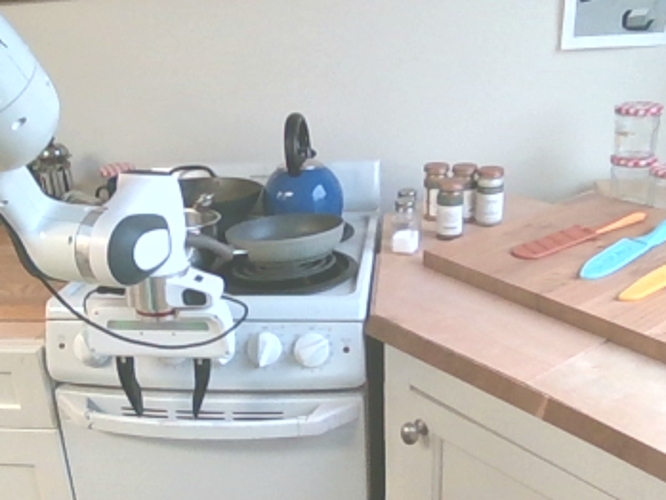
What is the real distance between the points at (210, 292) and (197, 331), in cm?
6.5
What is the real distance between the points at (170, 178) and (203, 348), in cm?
23.2
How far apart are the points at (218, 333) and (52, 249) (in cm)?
24.4
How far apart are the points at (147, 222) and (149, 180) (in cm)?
6.6
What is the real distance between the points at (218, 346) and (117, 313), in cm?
14.3
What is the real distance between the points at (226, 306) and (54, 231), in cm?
24.8
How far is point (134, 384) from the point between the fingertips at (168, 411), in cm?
6.4
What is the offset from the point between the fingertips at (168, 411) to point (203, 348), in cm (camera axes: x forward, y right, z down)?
-6.1, 5.5, -9.5
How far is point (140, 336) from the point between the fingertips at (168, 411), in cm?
12.7
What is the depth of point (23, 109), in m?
0.680
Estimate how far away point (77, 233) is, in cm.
87.0
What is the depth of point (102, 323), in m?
1.016
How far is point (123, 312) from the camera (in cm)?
100.6
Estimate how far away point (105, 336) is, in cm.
102.2
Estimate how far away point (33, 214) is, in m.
0.884
